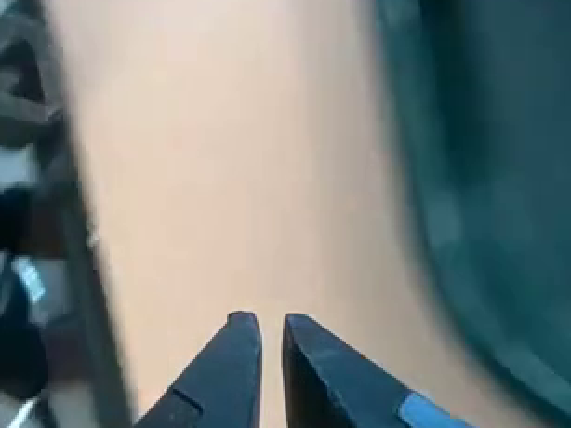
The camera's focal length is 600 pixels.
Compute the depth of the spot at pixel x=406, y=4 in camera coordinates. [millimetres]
198 mm
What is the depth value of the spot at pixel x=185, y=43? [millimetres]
242 mm
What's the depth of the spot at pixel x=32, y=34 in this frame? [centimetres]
25.9 cm
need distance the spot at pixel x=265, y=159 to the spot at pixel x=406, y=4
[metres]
0.068 m
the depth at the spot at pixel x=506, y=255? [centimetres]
18.5 cm
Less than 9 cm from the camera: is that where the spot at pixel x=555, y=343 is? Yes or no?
no
